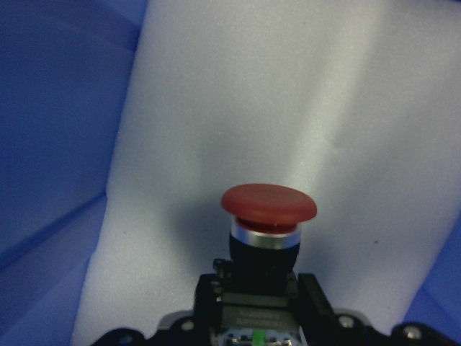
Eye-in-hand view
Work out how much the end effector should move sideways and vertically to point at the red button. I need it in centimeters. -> Right by 0 cm and up by 5 cm
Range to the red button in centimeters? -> Around 14 cm
